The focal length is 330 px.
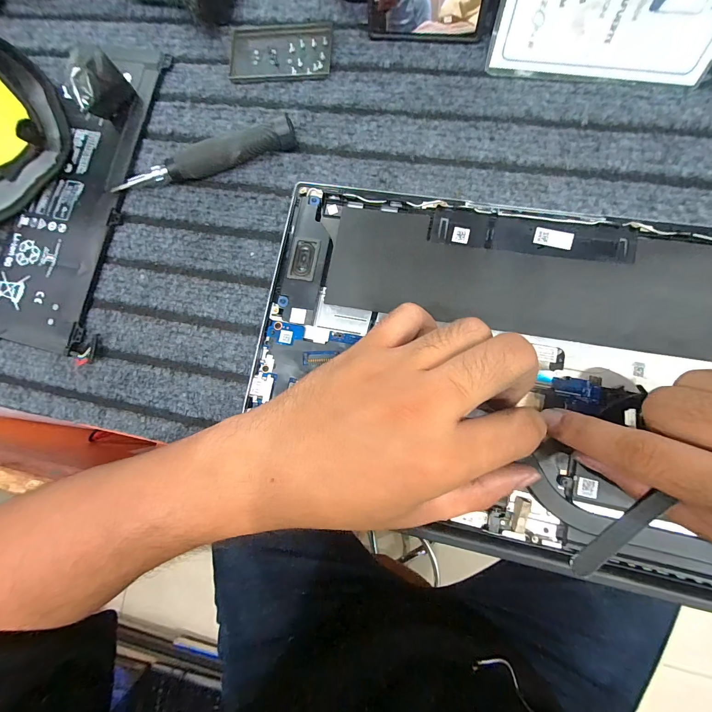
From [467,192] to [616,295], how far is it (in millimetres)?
115

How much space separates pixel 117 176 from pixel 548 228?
0.320m

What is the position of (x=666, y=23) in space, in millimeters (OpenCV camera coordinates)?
(189, -202, 198)

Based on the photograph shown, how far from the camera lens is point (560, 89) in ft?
0.739

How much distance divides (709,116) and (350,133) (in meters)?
0.234

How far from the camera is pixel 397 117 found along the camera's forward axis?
238 mm

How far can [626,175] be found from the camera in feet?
0.700

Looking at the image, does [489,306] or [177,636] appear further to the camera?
[177,636]

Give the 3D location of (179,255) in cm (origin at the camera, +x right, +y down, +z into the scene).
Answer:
(-13.4, -7.7, 24.8)

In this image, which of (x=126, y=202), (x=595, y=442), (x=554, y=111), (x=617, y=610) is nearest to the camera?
(x=595, y=442)

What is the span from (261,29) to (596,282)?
313 millimetres

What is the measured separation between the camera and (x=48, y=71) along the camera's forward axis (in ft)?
0.924

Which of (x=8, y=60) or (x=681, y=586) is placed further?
(x=8, y=60)

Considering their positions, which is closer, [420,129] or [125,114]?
[420,129]

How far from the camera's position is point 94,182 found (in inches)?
10.25

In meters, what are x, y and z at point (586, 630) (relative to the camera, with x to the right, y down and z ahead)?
(0.275, 0.328, 0.389)

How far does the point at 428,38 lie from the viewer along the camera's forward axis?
0.241 m

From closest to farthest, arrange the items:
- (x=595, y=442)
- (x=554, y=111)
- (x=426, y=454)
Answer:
1. (x=426, y=454)
2. (x=595, y=442)
3. (x=554, y=111)

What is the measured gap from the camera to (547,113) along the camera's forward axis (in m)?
0.226

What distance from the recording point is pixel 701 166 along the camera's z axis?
0.208m

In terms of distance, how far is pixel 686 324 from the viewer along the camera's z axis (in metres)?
0.189

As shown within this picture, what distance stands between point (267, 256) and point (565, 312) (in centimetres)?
20.2

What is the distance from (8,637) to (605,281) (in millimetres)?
389
